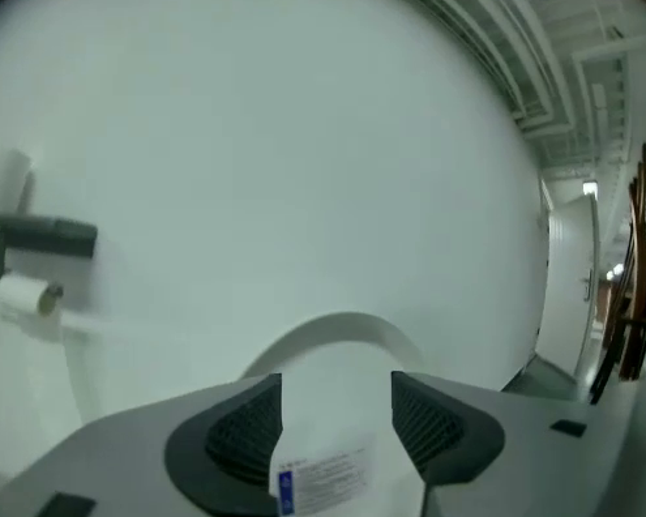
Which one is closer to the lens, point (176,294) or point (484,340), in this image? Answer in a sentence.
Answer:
It looks like point (176,294) is nearer.
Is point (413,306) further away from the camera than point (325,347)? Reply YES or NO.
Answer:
YES
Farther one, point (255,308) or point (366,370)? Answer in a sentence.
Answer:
Point (255,308), it's more distant.
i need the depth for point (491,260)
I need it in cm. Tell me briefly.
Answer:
53.6 cm from the camera.
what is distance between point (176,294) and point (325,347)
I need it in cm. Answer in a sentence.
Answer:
My estimate is 22.1 cm.
